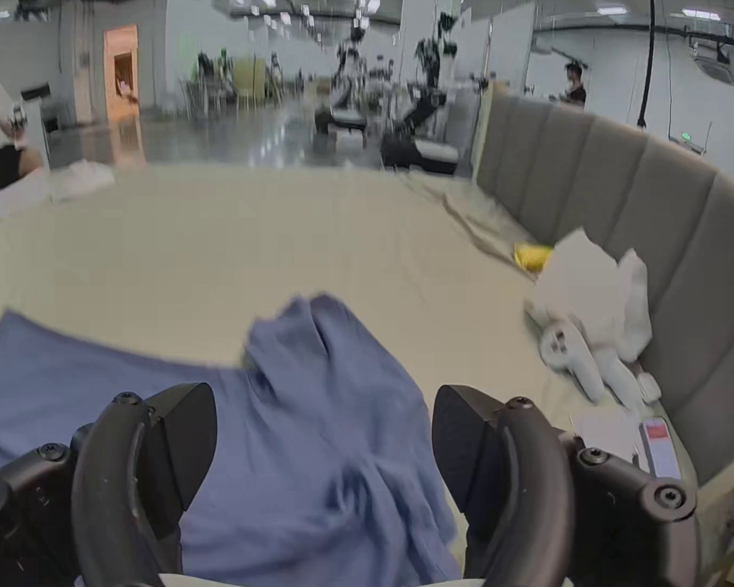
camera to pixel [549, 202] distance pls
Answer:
0.650 m
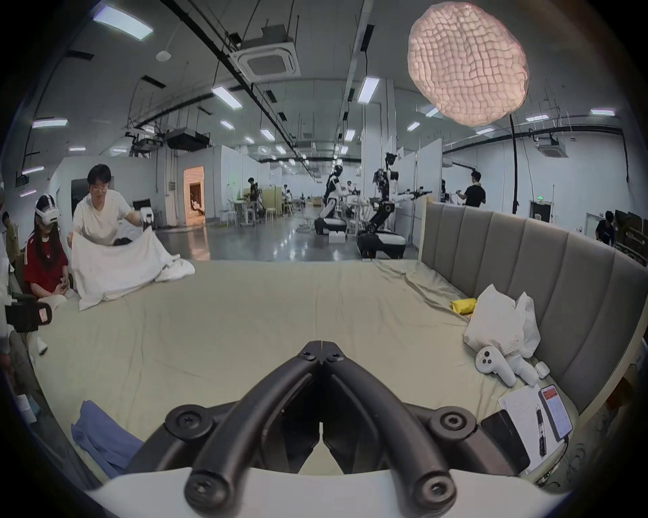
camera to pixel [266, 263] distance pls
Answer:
1.012 m
